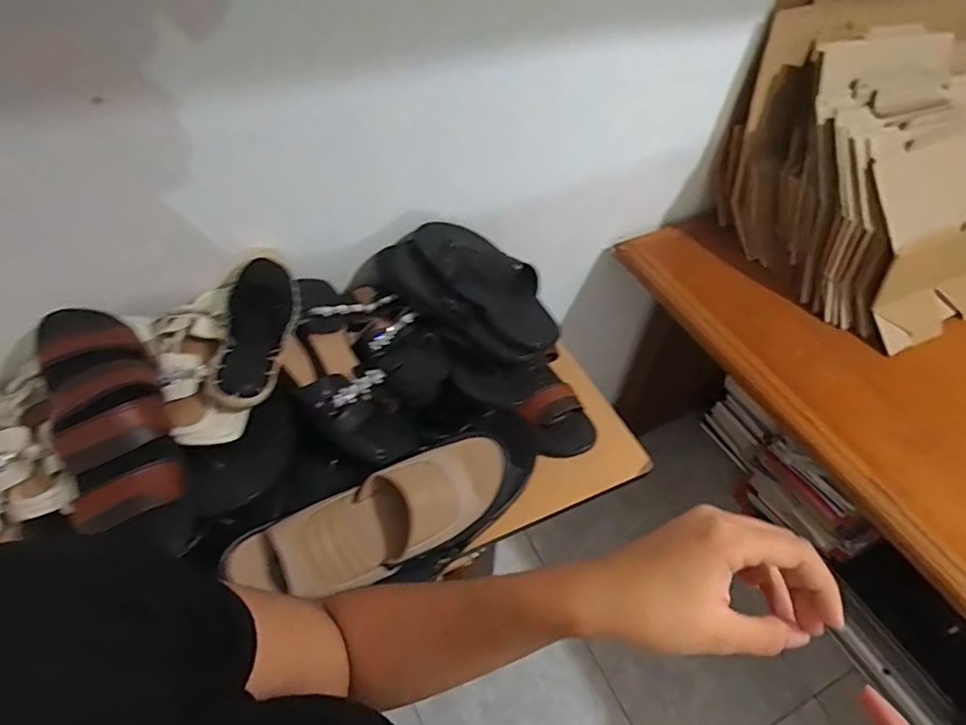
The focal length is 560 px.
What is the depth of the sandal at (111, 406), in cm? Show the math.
Endpoints: (71, 307), (128, 521)
True span ≈ 23.6 cm
Span in the image = √((128 - 71)² + (521 - 307)²) = 221 px
Distance from the camera = focal length · true span / span in the image = 560 · 23.6 / 221 = 59.8 cm
